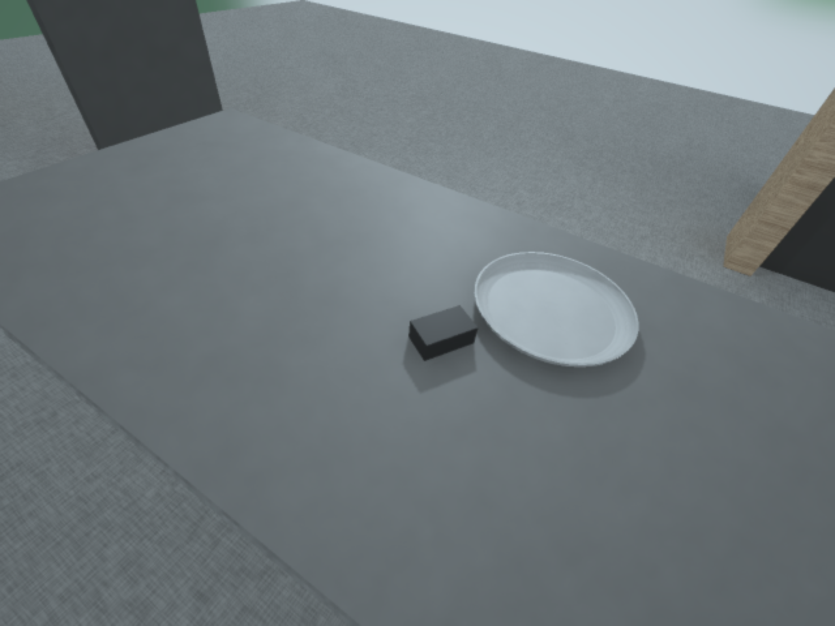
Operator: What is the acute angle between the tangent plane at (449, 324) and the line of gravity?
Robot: 90°
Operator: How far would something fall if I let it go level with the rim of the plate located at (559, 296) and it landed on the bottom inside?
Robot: 16 mm
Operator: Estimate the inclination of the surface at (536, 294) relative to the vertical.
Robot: 90°
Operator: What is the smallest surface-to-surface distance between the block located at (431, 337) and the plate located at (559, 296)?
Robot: 20 mm
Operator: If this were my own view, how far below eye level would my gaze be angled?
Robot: 45°
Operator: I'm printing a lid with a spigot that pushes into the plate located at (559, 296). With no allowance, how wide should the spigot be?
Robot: 195 mm
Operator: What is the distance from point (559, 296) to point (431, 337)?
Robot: 205 mm
